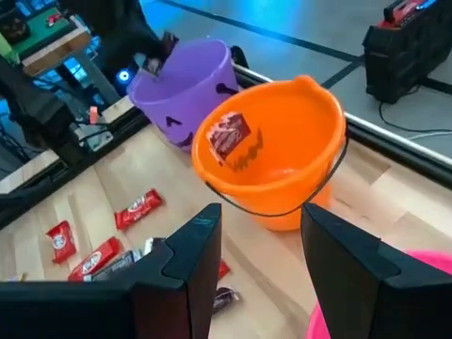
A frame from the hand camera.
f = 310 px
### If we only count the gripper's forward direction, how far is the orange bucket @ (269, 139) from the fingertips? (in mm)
317 mm along the approach axis.

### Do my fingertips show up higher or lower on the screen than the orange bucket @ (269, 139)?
The fingertips are lower in the photo.

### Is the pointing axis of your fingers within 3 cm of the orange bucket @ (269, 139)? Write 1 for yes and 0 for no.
0

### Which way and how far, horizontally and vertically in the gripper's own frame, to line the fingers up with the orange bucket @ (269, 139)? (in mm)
Move 30 mm to the right and 58 mm down.

